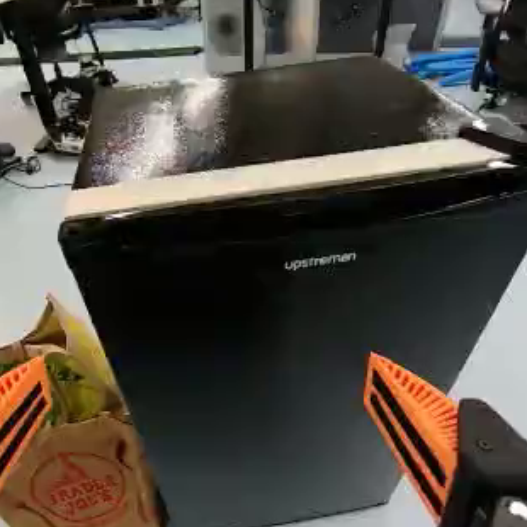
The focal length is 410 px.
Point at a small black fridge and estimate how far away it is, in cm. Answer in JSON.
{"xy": [272, 226], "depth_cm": 36.0}
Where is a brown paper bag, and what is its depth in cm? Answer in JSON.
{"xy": [79, 495], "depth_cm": 78.6}
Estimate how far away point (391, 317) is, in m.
0.450
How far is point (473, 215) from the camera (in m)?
0.370
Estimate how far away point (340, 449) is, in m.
0.658
